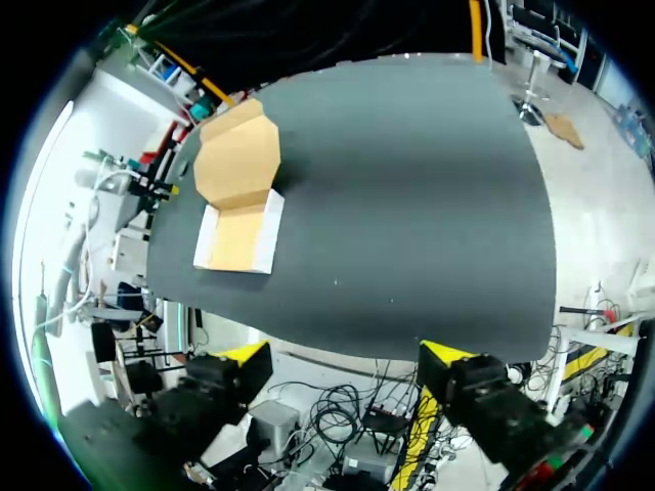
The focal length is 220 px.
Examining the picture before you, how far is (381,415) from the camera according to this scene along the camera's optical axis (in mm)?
816

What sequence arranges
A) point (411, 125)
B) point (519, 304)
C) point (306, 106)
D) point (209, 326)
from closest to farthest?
point (519, 304) < point (411, 125) < point (306, 106) < point (209, 326)

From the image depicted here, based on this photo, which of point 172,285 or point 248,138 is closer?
point 248,138

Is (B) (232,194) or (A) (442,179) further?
(B) (232,194)

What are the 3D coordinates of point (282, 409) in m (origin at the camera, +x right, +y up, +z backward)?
(-0.321, -0.808, -0.939)

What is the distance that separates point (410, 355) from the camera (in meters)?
0.263

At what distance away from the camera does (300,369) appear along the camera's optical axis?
3.305 ft

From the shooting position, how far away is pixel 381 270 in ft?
0.975

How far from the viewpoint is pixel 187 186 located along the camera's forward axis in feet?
1.813

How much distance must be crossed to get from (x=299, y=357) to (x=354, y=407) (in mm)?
397

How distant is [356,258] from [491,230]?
206 millimetres

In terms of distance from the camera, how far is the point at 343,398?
896 mm

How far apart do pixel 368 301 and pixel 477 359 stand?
8.96 inches

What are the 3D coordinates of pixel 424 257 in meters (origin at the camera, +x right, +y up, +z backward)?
(0.113, 0.006, -0.280)

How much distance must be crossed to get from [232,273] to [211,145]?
0.914 feet

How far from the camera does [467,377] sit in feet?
0.200

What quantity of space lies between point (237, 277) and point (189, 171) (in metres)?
0.526

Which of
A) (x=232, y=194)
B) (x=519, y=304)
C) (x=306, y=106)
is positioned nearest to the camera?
(x=519, y=304)

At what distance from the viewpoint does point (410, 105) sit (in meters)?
0.327

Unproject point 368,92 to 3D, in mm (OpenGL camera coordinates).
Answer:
(61, 379, -367)

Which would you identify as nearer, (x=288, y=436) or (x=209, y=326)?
(x=288, y=436)

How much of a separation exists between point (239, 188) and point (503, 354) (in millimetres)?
517

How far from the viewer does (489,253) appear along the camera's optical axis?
0.813 ft
